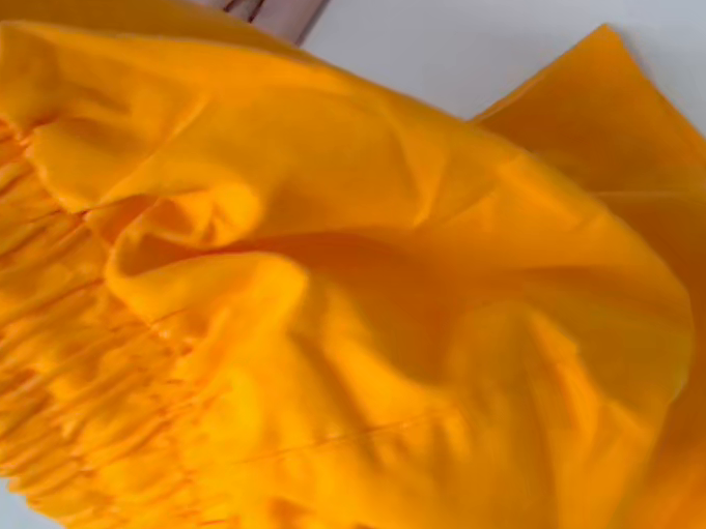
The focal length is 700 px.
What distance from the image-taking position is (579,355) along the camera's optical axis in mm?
174

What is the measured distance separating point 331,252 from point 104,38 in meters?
0.06

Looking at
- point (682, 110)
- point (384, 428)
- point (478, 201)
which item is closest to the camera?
point (384, 428)

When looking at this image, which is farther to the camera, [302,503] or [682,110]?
[682,110]

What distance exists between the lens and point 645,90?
365mm

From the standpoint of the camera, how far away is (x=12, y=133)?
0.562 ft

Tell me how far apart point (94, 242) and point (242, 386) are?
42 millimetres

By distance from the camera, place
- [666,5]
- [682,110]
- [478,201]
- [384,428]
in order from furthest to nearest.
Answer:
[666,5]
[682,110]
[478,201]
[384,428]

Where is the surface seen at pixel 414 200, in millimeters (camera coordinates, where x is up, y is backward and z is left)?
(15, -183, -17)

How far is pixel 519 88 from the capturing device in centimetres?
41.5

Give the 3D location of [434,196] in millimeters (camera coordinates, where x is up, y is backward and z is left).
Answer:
(17, -184, -22)

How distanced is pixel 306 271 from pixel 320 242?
16 millimetres

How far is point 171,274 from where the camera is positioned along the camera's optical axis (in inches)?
6.70

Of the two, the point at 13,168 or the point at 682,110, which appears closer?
the point at 13,168

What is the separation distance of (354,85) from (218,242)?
4.7cm

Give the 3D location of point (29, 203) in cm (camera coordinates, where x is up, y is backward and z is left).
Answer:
(1.2, -17.4, 6.2)

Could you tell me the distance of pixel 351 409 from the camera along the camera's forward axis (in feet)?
0.54

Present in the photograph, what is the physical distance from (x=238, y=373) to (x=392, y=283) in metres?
0.04

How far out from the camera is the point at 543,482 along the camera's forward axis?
0.17 meters

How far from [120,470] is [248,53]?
91 mm

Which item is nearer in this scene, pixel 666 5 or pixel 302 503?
pixel 302 503

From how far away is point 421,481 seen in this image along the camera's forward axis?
0.534 feet

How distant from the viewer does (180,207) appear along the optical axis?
0.573 feet
